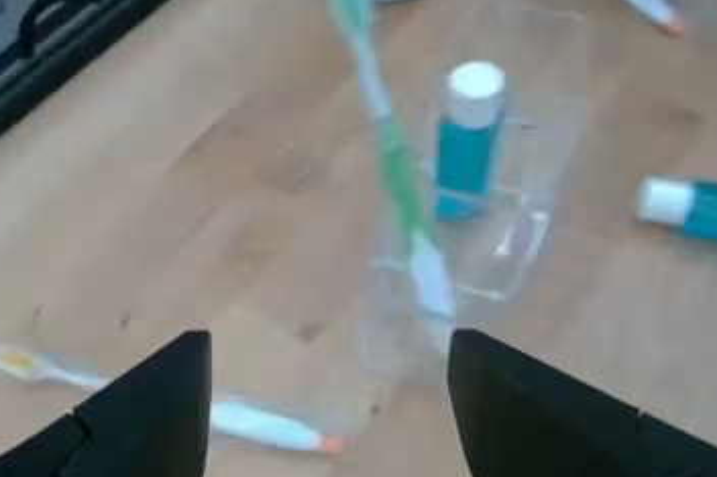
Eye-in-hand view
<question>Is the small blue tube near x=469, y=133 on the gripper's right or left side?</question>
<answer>Right.</answer>
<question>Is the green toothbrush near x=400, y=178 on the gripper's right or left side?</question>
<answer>Right.</answer>
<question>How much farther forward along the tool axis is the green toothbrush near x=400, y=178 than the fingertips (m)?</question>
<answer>0.167 metres.</answer>
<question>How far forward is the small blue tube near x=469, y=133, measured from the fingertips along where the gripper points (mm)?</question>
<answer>200 millimetres.</answer>
